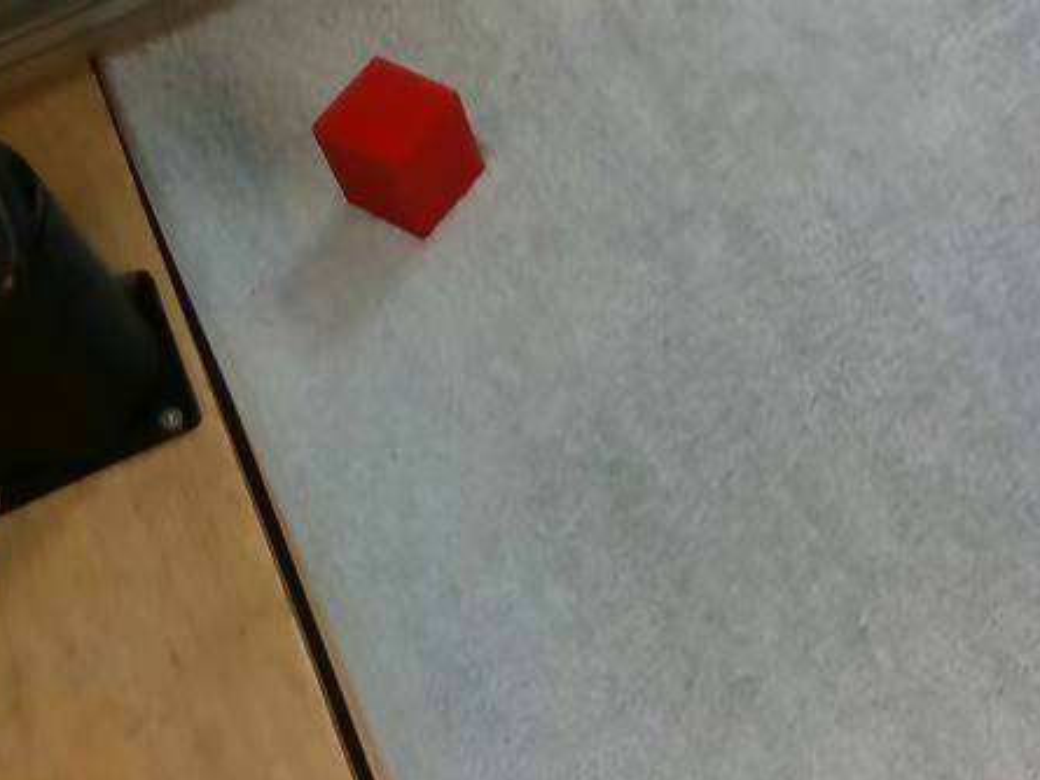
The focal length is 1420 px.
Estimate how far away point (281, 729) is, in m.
0.456
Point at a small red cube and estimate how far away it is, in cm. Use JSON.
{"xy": [400, 145], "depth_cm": 51.0}
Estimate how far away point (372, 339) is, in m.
0.522
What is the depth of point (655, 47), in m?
0.566
